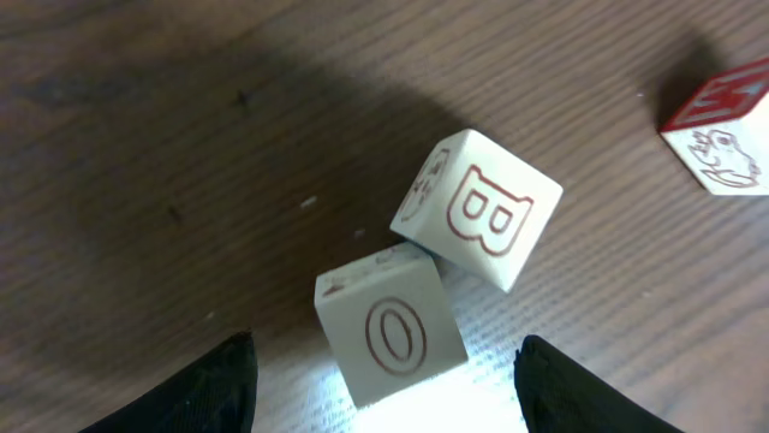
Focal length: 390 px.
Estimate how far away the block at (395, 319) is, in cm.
9.1
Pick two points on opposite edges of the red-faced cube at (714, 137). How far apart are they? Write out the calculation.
Actual size ≈ 4.0 cm
Edge pixels: (714, 77), (714, 194)
Apparent size = 194 − 77 = 117 px
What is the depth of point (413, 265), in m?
0.094
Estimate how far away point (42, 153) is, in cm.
10.8
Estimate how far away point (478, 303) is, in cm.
12.9
